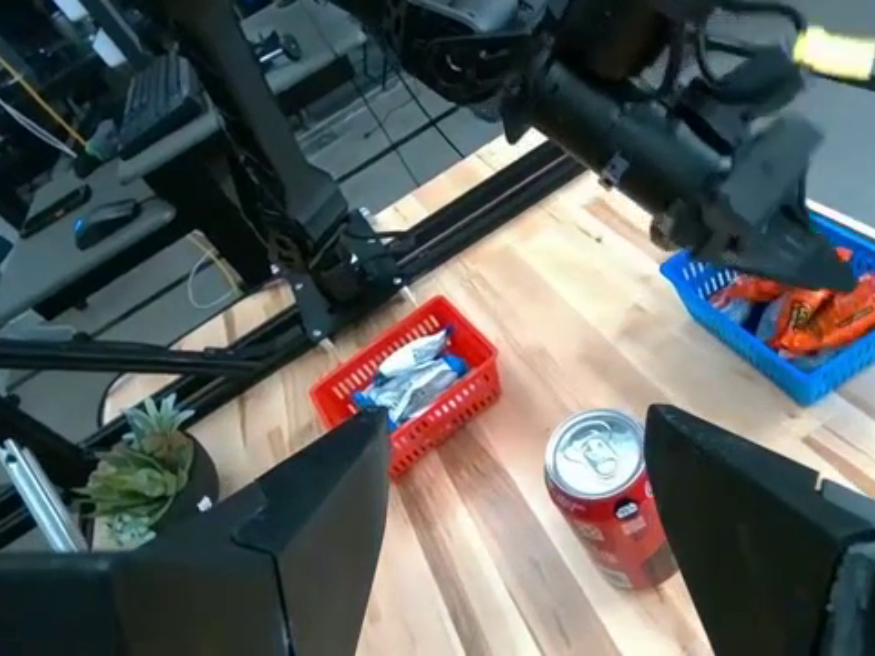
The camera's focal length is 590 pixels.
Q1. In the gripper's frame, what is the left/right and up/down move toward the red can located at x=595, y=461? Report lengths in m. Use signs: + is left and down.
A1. -0.054, 0.119

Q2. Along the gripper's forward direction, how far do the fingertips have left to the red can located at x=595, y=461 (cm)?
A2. 17.1

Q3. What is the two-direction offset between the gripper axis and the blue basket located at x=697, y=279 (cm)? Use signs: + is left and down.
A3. -17.2, 7.7

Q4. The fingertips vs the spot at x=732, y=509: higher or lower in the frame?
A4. higher

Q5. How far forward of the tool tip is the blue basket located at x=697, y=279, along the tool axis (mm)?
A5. 371

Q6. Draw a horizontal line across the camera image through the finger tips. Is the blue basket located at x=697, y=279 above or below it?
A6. above

